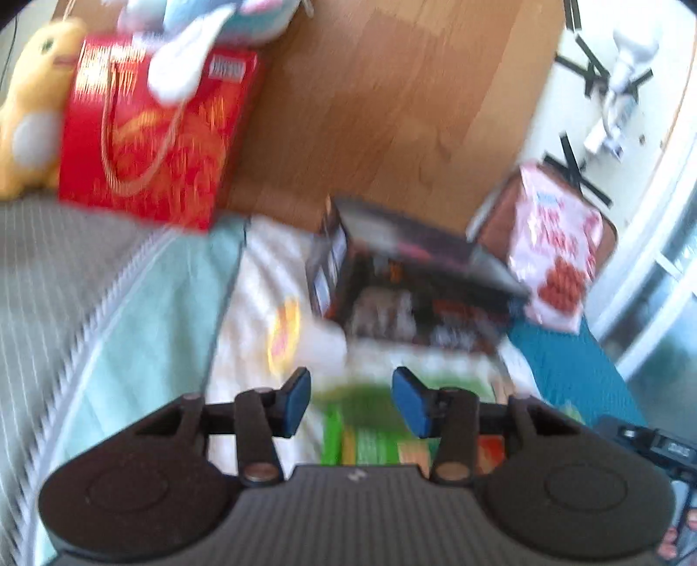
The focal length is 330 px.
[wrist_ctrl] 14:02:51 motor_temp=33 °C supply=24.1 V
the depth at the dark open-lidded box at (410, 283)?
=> Approximately 24.5 cm.
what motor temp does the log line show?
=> 33 °C
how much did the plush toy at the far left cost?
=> i can't tell its price from the photo.
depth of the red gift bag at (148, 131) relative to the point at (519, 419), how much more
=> About 15.9 cm.
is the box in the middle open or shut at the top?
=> it's open at the top.
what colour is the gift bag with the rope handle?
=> mostly red
